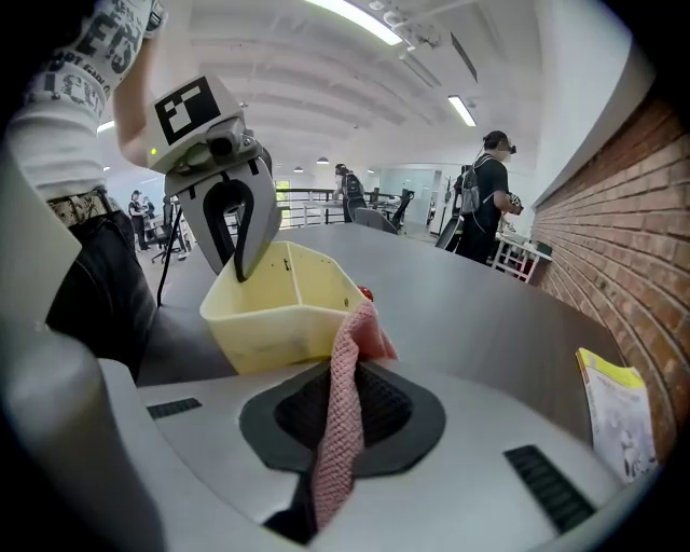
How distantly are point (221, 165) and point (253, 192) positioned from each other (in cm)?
4.4

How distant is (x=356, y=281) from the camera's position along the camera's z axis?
31.7 cm

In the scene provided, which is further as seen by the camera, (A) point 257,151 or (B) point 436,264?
(B) point 436,264

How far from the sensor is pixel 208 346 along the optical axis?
0.482 feet

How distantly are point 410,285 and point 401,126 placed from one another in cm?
625.5

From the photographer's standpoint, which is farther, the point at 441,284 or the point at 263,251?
the point at 441,284

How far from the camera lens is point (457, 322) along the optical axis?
0.706 ft

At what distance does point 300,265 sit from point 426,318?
0.195 m

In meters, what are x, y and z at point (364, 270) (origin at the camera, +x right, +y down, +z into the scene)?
(0.038, -0.002, 0.372)

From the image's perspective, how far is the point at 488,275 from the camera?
0.387 m

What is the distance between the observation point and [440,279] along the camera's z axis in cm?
34.8

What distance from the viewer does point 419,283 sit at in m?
0.328

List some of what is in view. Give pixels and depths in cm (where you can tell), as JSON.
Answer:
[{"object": "box", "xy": [274, 314], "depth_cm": 7.3}, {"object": "pink knitted cloth", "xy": [340, 432]}]

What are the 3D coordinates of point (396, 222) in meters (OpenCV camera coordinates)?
(0.967, -0.980, 3.127)

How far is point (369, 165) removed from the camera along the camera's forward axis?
200.15 inches

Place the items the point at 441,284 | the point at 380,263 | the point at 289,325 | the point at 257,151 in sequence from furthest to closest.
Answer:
the point at 380,263
the point at 441,284
the point at 257,151
the point at 289,325

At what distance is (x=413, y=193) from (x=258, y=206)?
341.7 centimetres

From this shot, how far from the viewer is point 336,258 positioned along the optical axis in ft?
1.407
